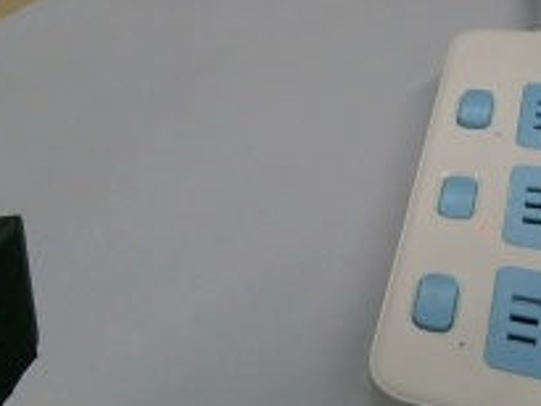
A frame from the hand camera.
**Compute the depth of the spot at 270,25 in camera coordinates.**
I'd say 13.0 in.

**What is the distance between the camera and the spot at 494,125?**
The camera is 8.4 in from the spot at 494,125.

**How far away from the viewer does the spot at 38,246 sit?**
10.2 in from the camera.

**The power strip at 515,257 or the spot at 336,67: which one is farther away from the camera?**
I'd go with the spot at 336,67.

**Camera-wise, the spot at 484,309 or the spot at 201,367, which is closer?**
The closer one is the spot at 484,309.

